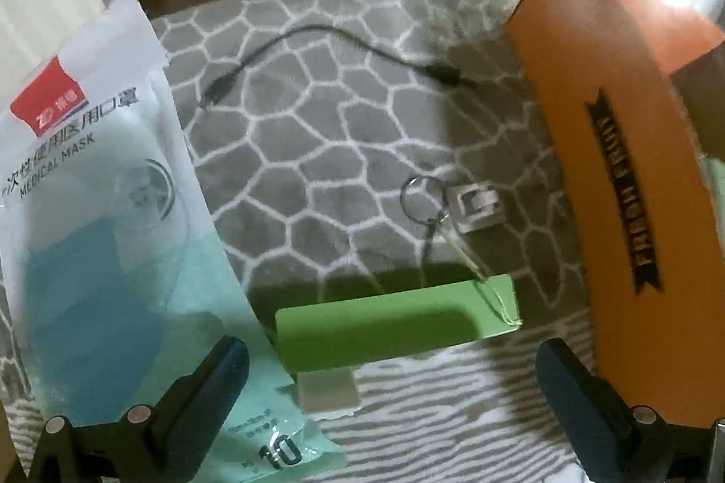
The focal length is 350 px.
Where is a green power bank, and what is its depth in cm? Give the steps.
Location: (394, 324)
Endpoints: (392, 293), (401, 356)
Apparent span = sqrt((401 - 392)^2 + (356 - 293)^2) = 64 px
Physical span ≈ 2.3 cm
Depth = focal length * physical span / apparent span = 350 * 2.3 / 64 = 12.6 cm
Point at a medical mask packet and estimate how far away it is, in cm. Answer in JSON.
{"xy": [111, 228], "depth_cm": 11.5}
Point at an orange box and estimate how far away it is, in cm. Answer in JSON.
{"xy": [620, 159], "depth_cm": 12.7}
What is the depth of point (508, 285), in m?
0.134
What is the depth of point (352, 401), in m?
0.121
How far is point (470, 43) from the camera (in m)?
0.186
